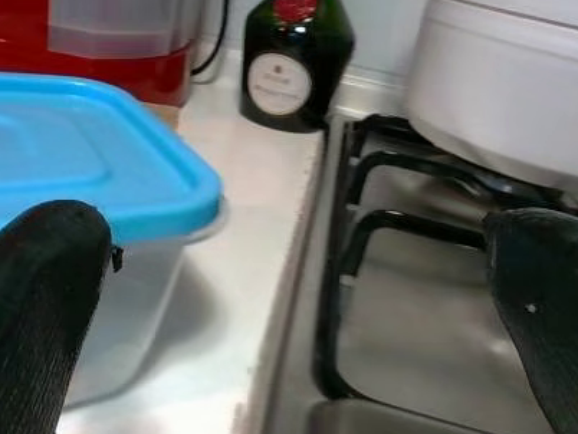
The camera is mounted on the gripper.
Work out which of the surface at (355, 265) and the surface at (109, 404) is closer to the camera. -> the surface at (109, 404)
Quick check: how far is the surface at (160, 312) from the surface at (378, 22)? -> 43.5 cm
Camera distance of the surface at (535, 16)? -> 33.0 cm
